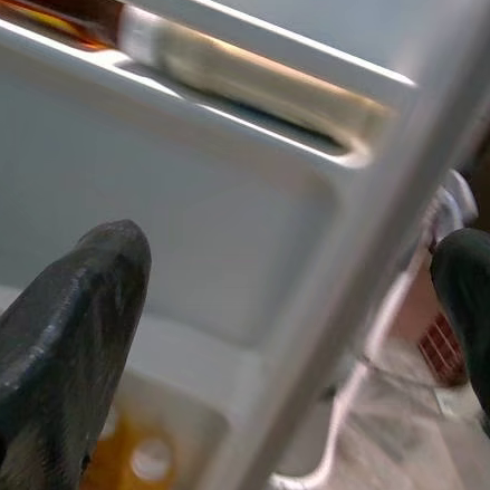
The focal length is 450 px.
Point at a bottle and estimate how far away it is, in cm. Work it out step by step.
Pixel: (202, 61)
Edge pixels: (135, 59), (152, 15)
Apparent size = √((152 - 135)² + (59 - 15)²) = 47 px
Actual size ≈ 2.7 cm
Distance from the camera = focal length × actual size / apparent size = 450 × 2.7 / 47 = 25.9 cm
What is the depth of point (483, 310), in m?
0.08
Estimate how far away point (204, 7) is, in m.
0.22
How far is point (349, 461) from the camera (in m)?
1.01
